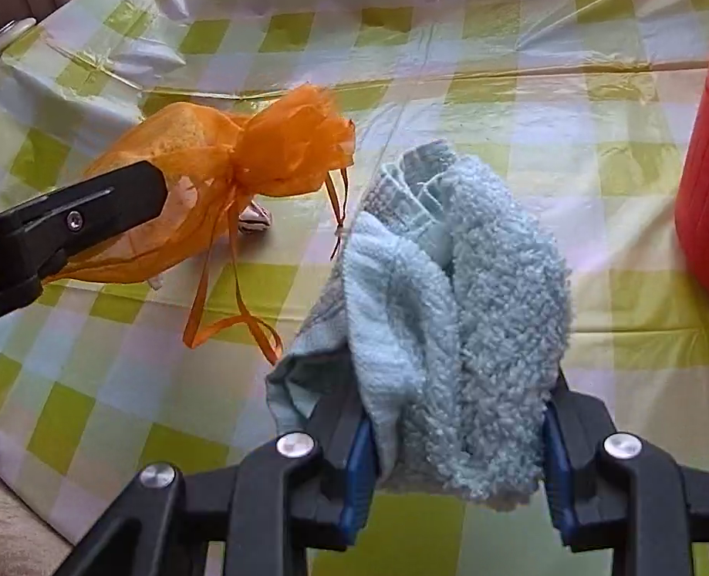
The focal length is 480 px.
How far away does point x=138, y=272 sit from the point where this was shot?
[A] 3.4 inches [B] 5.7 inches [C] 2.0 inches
[B] 5.7 inches
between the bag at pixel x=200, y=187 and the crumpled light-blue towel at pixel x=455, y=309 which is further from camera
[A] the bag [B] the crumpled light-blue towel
[A] the bag
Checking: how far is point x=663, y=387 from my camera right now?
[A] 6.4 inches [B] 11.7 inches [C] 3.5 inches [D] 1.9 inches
[A] 6.4 inches
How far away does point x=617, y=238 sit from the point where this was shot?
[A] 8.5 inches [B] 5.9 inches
[A] 8.5 inches
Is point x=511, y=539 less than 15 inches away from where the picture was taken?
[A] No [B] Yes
[B] Yes
